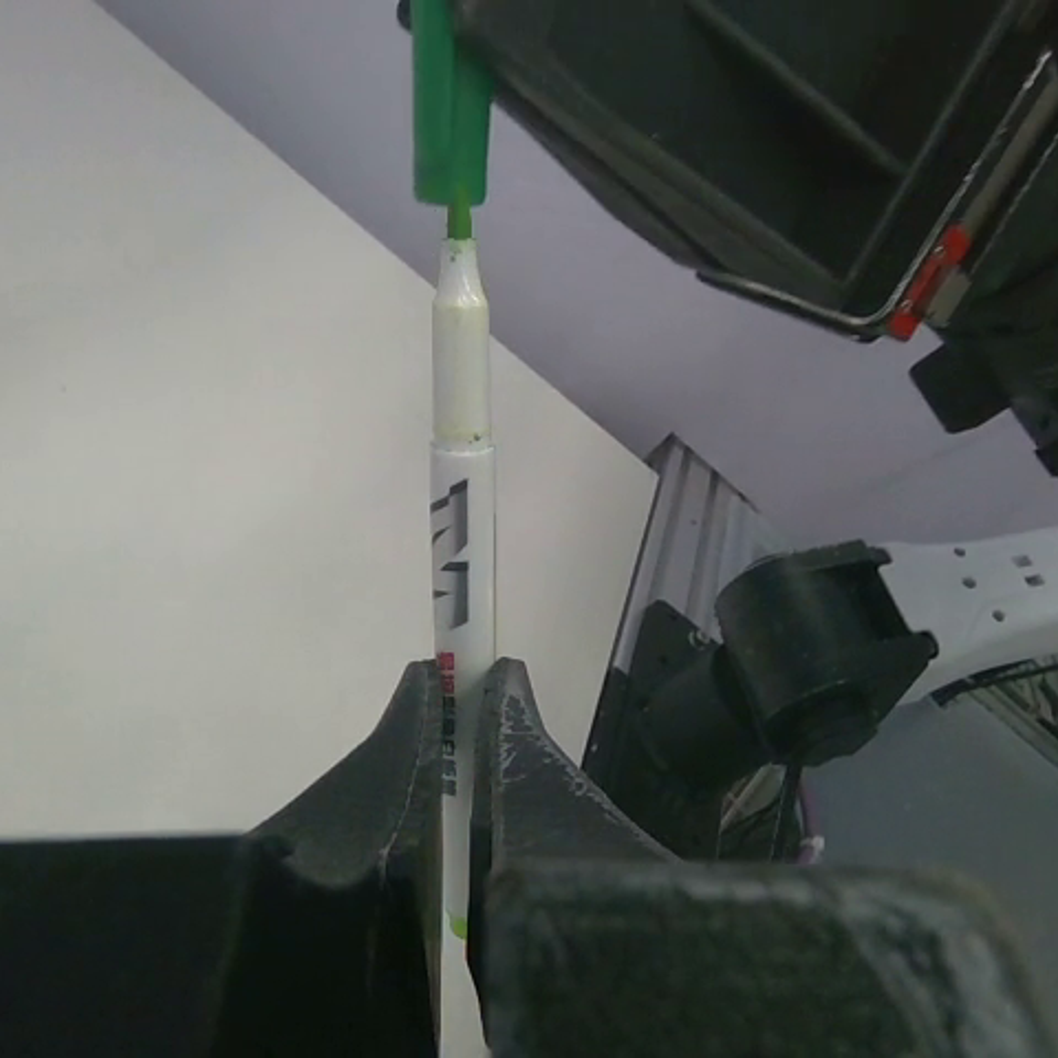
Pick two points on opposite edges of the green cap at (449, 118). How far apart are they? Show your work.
Real span ≈ 1.0 cm
Edges: (415, 119), (488, 117)
Span in the image = √((488 - 415)² + (119 - 117)²) = 73 px
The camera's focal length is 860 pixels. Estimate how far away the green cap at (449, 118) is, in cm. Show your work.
Distance = focal length × real span / span in the image = 860 × 1.0 / 73 = 11.8 cm
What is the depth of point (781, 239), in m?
0.143
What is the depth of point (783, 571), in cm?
39.2
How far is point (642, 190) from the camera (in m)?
0.134
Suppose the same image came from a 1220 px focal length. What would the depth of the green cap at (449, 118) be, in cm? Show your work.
Distance = focal length × real span / span in the image = 1220 × 1.0 / 73 = 16.7 cm
